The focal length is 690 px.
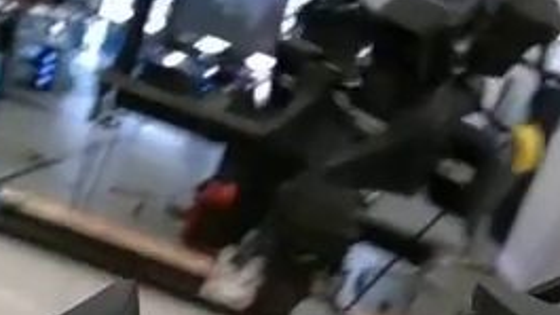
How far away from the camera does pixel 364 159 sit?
18.51 inches

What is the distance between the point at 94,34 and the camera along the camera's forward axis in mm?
4865

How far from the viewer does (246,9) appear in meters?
1.456

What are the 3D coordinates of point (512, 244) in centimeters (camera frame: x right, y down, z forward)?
(151.5, 57.1, 452.1)

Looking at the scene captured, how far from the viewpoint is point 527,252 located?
14.444ft

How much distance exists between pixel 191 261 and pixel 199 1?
67.7cm

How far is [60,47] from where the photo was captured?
15.857 feet

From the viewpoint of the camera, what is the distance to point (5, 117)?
15.587ft

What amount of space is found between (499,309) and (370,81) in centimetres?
43.5

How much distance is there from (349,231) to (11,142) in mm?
4075

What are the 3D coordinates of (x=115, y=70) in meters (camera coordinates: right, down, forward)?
(-0.335, -0.174, 1.389)

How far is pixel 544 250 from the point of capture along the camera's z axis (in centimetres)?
430.9

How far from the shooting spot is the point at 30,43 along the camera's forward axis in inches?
187.95

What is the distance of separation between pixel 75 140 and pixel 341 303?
167.40 inches

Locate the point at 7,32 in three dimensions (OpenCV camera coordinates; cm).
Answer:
(-189.6, -86.4, 473.1)

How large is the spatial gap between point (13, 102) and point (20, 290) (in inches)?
182.56

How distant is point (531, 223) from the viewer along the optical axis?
4.446 metres
